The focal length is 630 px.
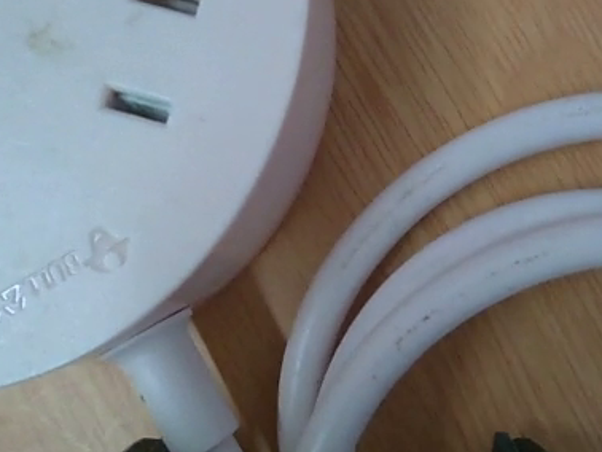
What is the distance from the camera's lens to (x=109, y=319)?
74 mm

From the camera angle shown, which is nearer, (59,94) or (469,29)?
(59,94)

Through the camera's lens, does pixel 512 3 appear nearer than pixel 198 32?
No

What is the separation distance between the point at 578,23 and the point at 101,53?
7.0 centimetres

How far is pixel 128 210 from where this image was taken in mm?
74

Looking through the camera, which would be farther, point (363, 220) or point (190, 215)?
point (363, 220)

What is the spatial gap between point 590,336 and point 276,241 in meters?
0.052

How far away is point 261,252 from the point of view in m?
0.102

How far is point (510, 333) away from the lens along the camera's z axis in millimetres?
97

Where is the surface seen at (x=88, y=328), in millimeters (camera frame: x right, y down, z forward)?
(-25, 12, 74)

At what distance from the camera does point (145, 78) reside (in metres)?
0.074

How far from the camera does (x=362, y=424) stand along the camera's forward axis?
81 millimetres

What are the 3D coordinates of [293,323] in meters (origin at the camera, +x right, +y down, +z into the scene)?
(-0.001, 0.016, 0.101)

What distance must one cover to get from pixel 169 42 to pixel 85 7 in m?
0.011

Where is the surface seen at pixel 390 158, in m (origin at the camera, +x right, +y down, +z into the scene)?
(0.014, -0.011, 0.099)

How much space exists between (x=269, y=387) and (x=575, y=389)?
4.9cm

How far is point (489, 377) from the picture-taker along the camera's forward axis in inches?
3.83

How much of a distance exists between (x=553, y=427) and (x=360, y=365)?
3.8 centimetres

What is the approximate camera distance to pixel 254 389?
0.336 feet

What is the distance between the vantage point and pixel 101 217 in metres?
0.074
